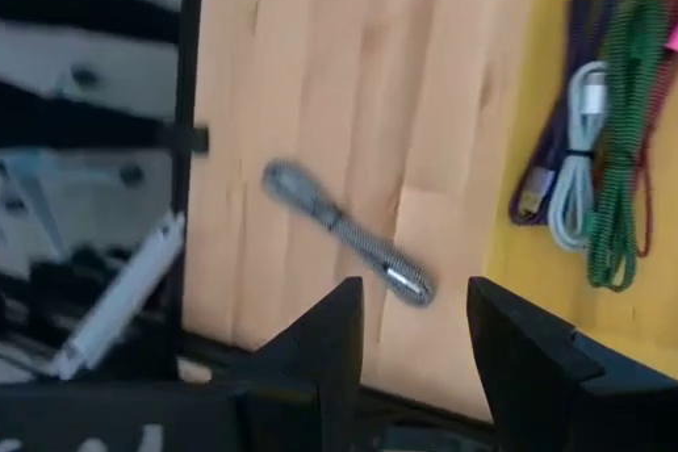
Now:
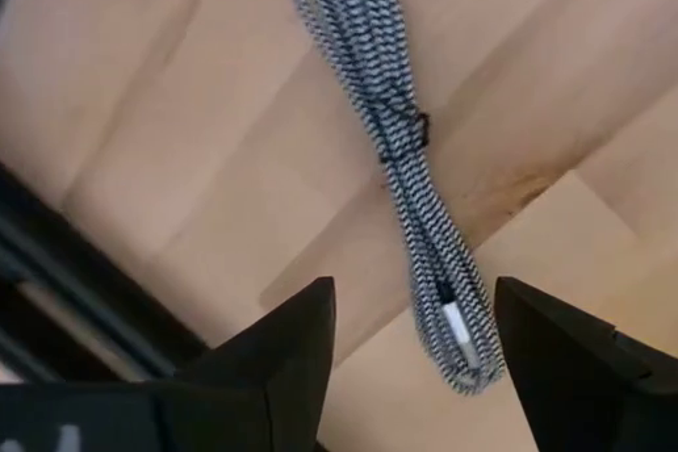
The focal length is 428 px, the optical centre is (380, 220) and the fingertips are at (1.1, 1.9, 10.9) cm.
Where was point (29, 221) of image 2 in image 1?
[224, 351]
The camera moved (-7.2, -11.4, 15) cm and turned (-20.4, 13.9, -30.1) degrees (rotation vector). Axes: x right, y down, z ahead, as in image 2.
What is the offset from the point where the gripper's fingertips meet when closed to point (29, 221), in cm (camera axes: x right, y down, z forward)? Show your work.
Same point in image 1: (224, 351)
Lens distortion: small
Corrected for the turn = (224, 351) rotated by (20.4, -13.9, 30.1) degrees = (87, 71)
Shift in y = 71 - 221 = -150 px
Pixels from centre = 71 - 220 = -149 px
Depth = (focal length * move down - pixels from centre * move ahead) / shift = (428 * (-11.4) - (-149) * 15) / (-150) = (-4879.2 - (-2235)) / (-150) = -2644.2 / (-150) = 17.6 cm
Right of the camera ≈ -14.6 cm
Down from the camera ≈ 0.1 cm
Offset = (right, down, depth) - fingertips = (-14.6, 0.1, 17.6) - (1.1, 1.9, 10.9) = (-15.7, -1.8, 6.7) cm
Between the fingers? no
